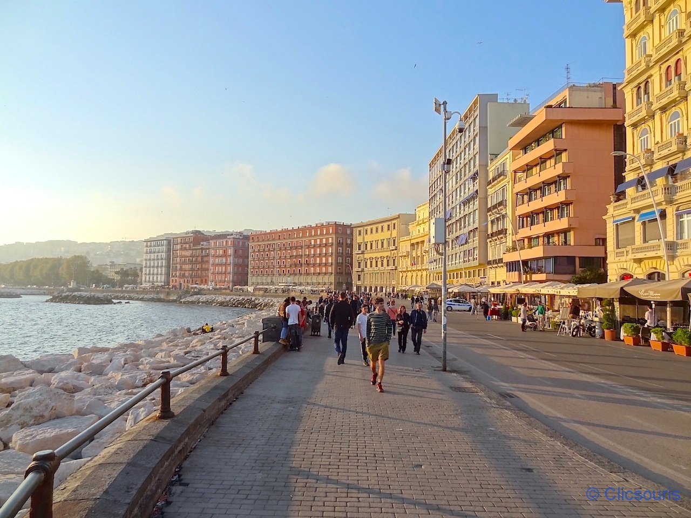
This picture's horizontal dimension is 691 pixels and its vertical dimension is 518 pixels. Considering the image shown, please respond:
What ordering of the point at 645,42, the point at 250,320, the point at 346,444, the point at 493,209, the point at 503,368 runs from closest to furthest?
the point at 346,444 < the point at 503,368 < the point at 645,42 < the point at 250,320 < the point at 493,209

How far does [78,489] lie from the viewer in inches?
141

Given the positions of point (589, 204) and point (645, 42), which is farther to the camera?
point (589, 204)

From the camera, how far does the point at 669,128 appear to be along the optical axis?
25.5 meters

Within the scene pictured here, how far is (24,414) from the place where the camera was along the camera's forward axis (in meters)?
8.20

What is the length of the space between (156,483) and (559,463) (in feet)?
13.8

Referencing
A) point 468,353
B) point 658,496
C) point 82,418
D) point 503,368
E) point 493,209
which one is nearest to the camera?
point 658,496

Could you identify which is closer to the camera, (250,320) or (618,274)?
(618,274)

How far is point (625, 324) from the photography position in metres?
21.8

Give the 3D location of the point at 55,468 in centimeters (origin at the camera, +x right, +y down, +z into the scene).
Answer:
(-166, 120, 274)

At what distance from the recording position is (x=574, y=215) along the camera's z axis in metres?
39.3

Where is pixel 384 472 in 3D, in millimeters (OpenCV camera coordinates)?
(393, 2144, 4789)

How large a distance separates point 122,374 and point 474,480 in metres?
10.9

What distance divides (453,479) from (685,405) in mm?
7102

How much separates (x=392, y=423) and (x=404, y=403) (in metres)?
1.37

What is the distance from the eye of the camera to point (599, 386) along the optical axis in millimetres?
10883

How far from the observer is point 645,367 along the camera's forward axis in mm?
14211

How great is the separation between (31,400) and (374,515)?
291 inches

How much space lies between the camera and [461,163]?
226 ft

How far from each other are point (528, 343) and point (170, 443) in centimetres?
1875

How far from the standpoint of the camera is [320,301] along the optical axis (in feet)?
103

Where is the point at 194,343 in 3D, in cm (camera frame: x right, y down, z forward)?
(-692, 390, 2189)

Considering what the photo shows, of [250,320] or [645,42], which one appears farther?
[250,320]
